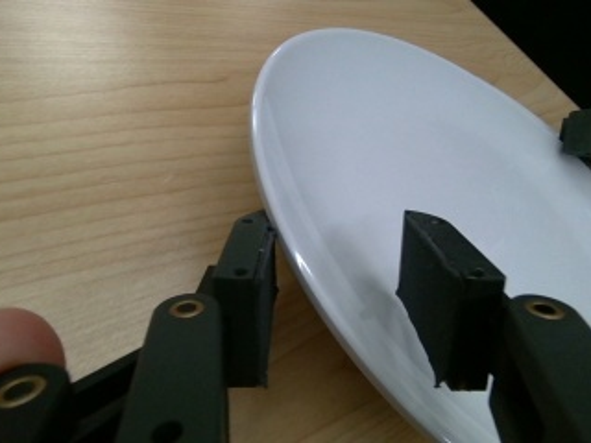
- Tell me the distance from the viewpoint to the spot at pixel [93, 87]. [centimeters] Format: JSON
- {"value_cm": 14.9}
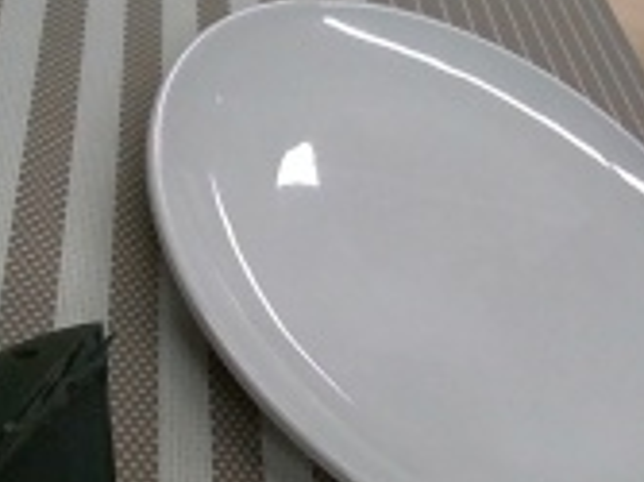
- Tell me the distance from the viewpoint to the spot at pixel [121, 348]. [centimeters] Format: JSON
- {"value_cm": 18.1}
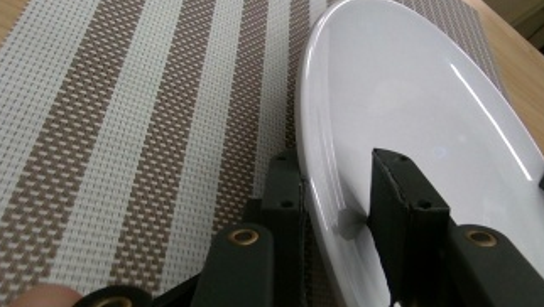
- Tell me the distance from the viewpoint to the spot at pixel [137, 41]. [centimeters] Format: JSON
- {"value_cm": 11.7}
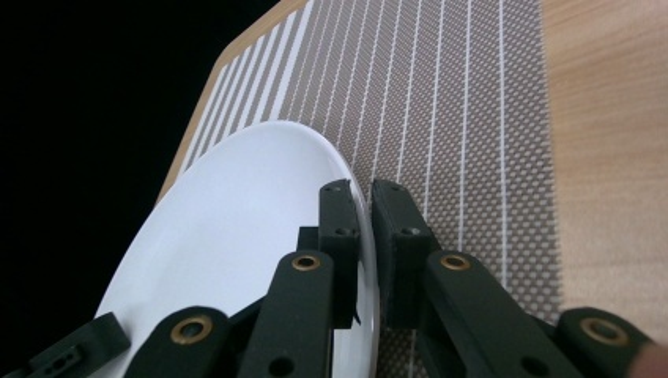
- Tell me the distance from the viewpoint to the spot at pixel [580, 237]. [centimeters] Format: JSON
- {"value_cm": 8.3}
